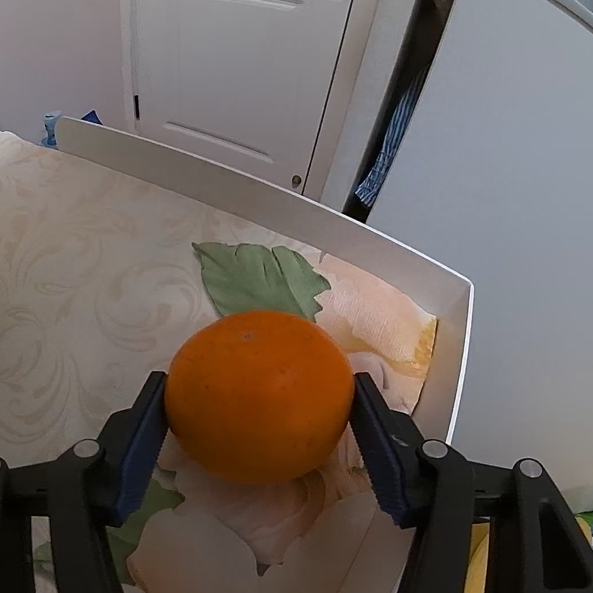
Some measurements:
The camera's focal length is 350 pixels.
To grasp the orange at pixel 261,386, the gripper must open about 55mm.
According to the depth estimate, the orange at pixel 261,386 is 89mm from the camera.
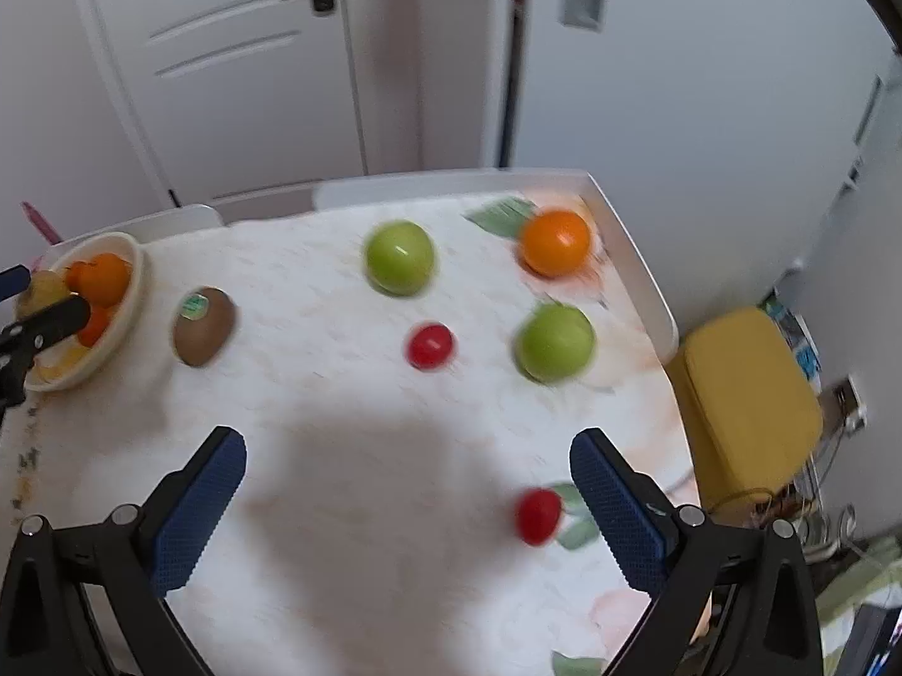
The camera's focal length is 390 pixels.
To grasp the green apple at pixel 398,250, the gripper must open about 51mm.
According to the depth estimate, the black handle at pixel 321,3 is 747mm from the camera.
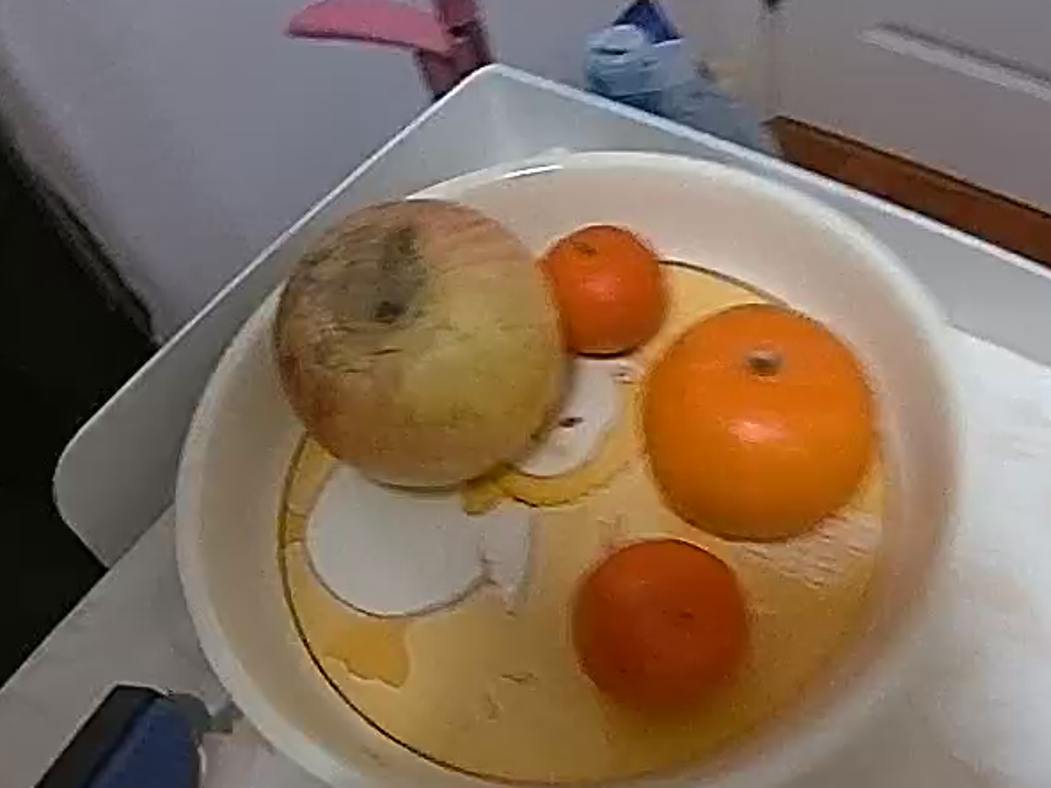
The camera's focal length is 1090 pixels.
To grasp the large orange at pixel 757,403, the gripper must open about 52mm.
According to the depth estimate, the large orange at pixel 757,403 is 235mm from the camera.
